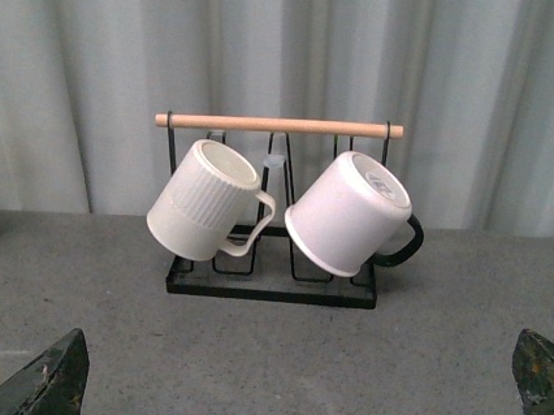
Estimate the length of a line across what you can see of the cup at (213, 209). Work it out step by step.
True size ≈ 11.4 cm
Opposite edges: (182, 257), (246, 161)
Size in pixels = √((246 - 182)² + (257 - 161)²) = 115 px
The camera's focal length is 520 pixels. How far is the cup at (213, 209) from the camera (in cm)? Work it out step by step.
Distance from the camera = focal length × true size / size in pixels = 520 × 11.4 / 115 = 51.5 cm
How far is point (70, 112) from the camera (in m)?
0.655
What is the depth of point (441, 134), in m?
0.650
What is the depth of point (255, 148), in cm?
57.4
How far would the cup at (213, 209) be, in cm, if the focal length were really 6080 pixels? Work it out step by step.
Distance from the camera = focal length × true size / size in pixels = 6080 × 11.4 / 115 = 602.7 cm
